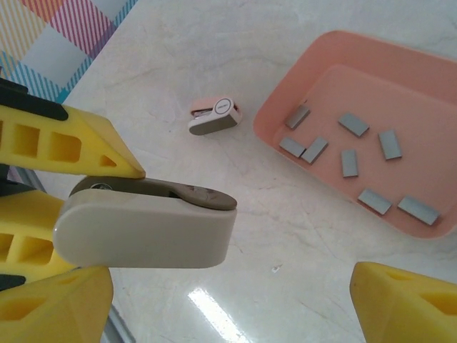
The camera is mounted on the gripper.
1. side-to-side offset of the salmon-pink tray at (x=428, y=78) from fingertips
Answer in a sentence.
The left/right gap between the gripper fingers and the salmon-pink tray at (x=428, y=78) measures 17.0 centimeters right.
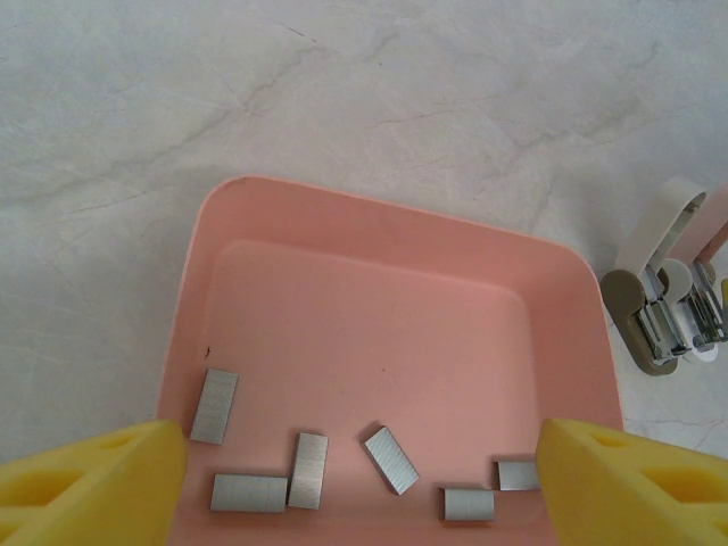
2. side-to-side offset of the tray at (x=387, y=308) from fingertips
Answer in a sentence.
The left/right gap between the gripper fingers and the tray at (x=387, y=308) measures 1.4 centimeters right.
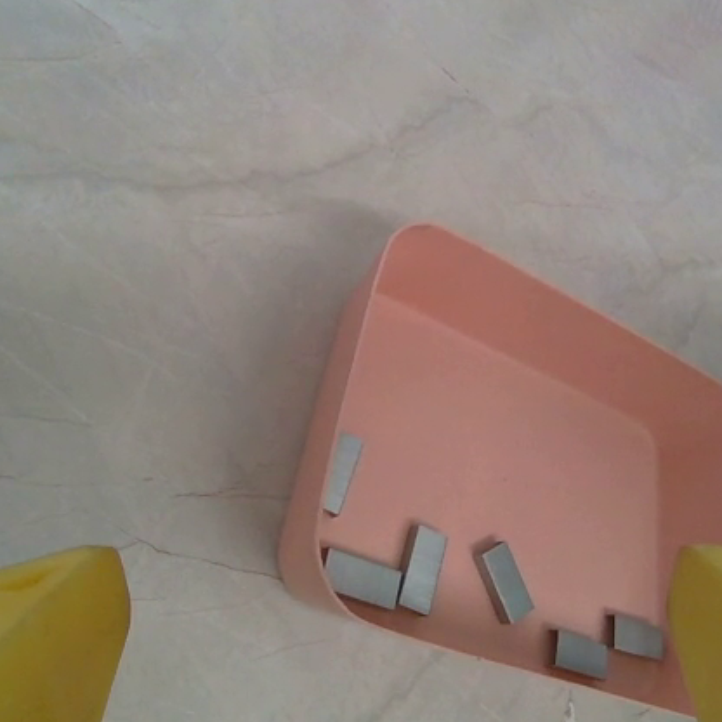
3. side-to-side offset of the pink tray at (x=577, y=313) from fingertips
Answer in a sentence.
The left/right gap between the gripper fingers and the pink tray at (x=577, y=313) measures 7.0 centimeters right.
